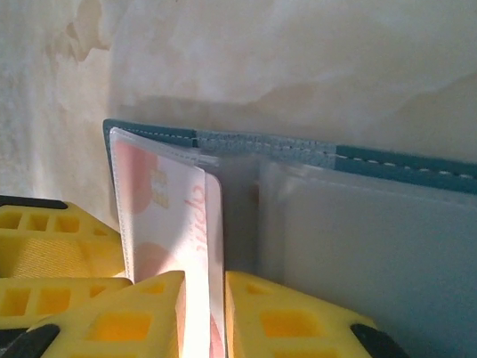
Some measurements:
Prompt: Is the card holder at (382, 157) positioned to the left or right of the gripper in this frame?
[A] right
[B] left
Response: A

